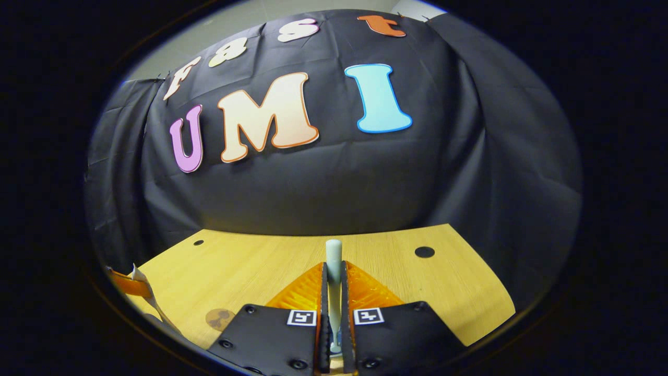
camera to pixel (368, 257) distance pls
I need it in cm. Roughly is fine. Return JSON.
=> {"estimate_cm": 39}
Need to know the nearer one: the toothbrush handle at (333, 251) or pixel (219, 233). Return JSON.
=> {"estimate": "toothbrush handle at (333, 251)"}
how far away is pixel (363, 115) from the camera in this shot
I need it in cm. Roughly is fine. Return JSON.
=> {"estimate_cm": 47}
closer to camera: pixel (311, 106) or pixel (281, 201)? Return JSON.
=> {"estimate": "pixel (311, 106)"}
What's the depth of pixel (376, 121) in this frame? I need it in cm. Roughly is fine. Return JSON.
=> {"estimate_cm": 47}
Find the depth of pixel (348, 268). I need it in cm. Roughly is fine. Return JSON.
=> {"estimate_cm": 13}
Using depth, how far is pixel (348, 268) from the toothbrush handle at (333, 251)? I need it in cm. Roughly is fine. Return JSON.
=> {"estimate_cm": 2}
